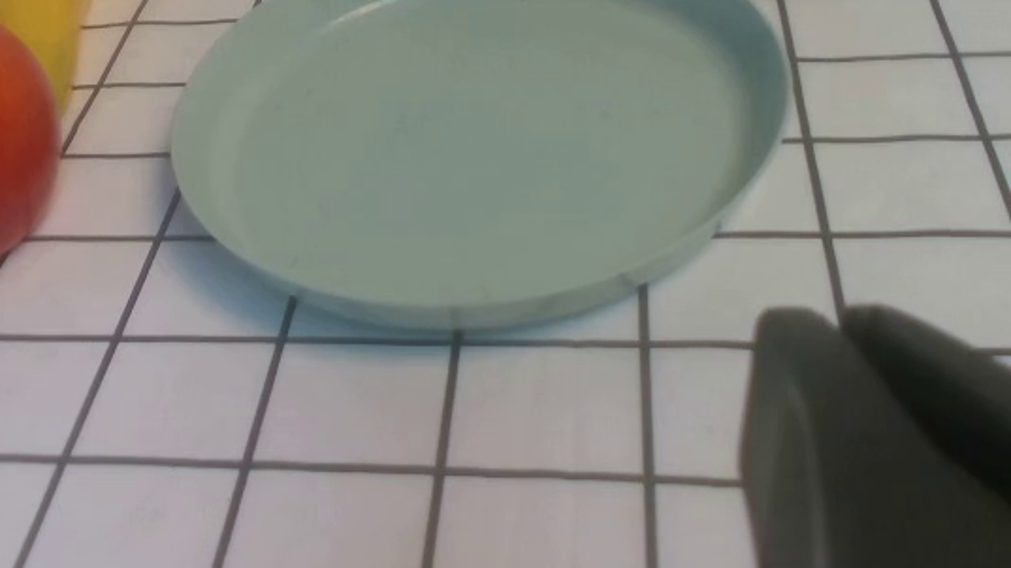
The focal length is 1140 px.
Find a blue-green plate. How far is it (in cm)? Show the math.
Location: (482, 111)
Edges: (173, 152), (787, 108)
Span in pixels = sqrt((787 - 173)^2 + (152 - 108)^2) = 616 px
Real span: about 18.6 cm
Depth = focal length * real span / span in pixels = 1140 * 18.6 / 616 = 34.4 cm
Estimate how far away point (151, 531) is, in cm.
27.3
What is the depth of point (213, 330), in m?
0.320
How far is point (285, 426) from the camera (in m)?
0.291
